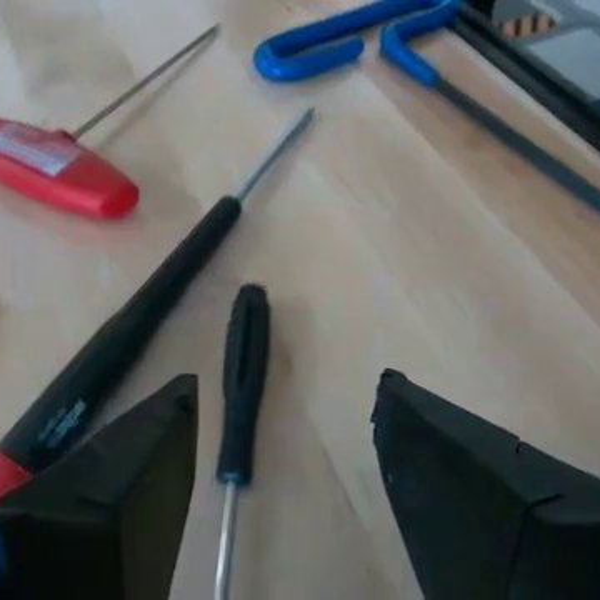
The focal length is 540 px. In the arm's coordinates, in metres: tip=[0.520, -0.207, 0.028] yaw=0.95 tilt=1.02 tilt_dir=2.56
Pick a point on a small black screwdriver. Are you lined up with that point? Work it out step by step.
Small black screwdriver: pixel (45, 432)
Going straight down, the gripper lands at: (291, 455)
Offset right in the image ≈ -0.057 m
Offset up in the image ≈ 0.000 m
Image right, in the arm's axes = (cos(yaw), sin(yaw)) = (cos(0.95), sin(0.95)) = (0.582, 0.813)
Image up, in the arm's axes = (-sin(yaw), cos(yaw)) = (-0.813, 0.582)
Move = offset right · image right + offset up · image up = -0.057 · (0.582, 0.813) + 0.000 · (-0.813, 0.582) = (-0.033, -0.046) m
New position = tip + move = (0.520, -0.207) + (-0.033, -0.046) = (0.487, -0.253) m
Length of the move = √((-0.033)² + (-0.046)²) = 0.057 m
Lined up (within 0.02 m)? 0.057 ≥ 0.02, so no
